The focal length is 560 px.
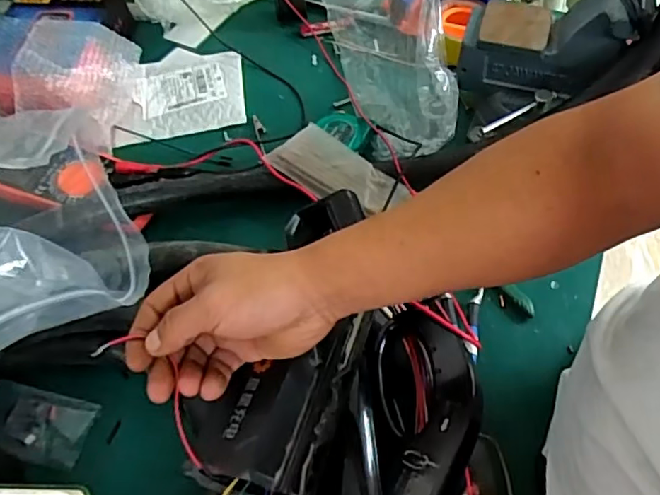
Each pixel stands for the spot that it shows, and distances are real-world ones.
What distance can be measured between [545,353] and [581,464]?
0.710ft

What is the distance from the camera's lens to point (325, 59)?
77.5 centimetres

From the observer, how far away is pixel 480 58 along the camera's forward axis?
1.955ft

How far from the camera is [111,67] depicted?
0.74 meters

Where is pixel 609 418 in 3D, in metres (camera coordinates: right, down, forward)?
(0.154, 0.095, 0.299)

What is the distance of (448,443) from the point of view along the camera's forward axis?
42.0 centimetres

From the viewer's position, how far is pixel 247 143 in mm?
662

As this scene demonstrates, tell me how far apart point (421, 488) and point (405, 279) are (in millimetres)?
152

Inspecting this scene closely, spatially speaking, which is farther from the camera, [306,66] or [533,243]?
[306,66]

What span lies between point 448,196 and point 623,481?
18.5cm

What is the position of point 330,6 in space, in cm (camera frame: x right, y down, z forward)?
(0.2, -35.5, 80.4)

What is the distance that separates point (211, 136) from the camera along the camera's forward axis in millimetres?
717

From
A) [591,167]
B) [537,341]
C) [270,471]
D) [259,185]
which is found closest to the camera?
[591,167]

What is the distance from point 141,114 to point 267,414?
18.83 inches

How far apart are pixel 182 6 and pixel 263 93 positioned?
151 millimetres

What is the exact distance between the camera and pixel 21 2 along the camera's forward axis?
2.619 feet

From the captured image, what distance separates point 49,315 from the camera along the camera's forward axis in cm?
40.5

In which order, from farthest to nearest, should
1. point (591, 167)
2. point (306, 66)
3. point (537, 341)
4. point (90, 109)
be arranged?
1. point (306, 66)
2. point (90, 109)
3. point (537, 341)
4. point (591, 167)

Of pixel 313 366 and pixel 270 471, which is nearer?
pixel 270 471

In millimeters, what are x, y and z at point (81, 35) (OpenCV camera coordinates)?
(-296, -262, 728)

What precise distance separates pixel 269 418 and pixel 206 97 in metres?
0.48

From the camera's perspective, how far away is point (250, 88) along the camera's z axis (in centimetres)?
75.2

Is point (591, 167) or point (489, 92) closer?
point (591, 167)
